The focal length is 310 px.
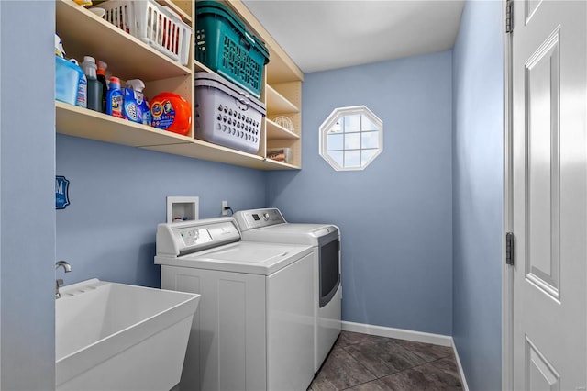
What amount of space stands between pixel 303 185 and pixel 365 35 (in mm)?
1401

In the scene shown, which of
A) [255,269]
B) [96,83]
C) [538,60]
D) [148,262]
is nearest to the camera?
[538,60]

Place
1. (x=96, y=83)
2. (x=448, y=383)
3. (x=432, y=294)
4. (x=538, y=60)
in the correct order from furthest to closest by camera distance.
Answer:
(x=432, y=294) → (x=448, y=383) → (x=96, y=83) → (x=538, y=60)

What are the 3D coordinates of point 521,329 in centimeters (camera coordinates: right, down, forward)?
(75, 44, 103)

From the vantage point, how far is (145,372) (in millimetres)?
1058

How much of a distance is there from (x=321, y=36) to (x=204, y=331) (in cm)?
213

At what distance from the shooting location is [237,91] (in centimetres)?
183

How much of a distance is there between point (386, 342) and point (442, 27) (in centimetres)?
252

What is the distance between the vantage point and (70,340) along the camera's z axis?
4.06 ft

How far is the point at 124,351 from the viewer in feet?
3.14

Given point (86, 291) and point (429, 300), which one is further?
point (429, 300)

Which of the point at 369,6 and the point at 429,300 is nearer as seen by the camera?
the point at 369,6

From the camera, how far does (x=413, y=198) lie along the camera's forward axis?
273 centimetres

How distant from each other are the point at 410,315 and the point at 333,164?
151cm

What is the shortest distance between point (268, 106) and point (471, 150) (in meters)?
1.76

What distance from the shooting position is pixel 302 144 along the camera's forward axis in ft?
10.1

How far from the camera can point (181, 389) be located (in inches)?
65.4

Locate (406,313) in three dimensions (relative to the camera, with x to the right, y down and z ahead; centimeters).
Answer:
(99, 103, 275)

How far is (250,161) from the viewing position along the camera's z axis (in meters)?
2.40

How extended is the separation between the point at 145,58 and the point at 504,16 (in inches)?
56.1

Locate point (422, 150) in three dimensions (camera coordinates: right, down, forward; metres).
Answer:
(1.11, -0.39, 2.70)

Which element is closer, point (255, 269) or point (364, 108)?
point (255, 269)

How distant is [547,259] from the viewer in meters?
0.85
